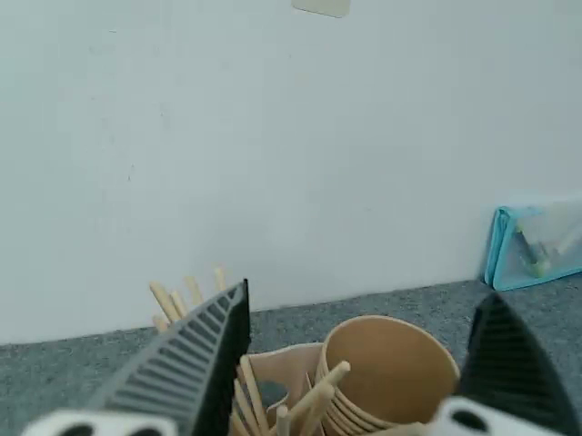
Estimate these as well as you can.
Give an estimate of the distance between the white wall at (x=272, y=135) and the surface at (x=403, y=47). Answer in mm. Roughly is fine. Just the number. 143
In this picture, how far from the camera is the surface at (x=230, y=16), in mm? Roughly is fine. Just the number. 319
Find the depth of the white wall at (x=272, y=135). Answer in mm. Roughly is fine. Just the number. 398
What distance separates the surface at (x=197, y=24) from the camera, in mm? Roughly is fine. Just the number. 316
Please give distance of the surface at (x=230, y=16) from the surface at (x=436, y=133). Answer in mm. Roughly is fine. Just the number. 249
For this image, determine the depth of the surface at (x=403, y=47). Answer in mm. Roughly is fine. Just the number. 376
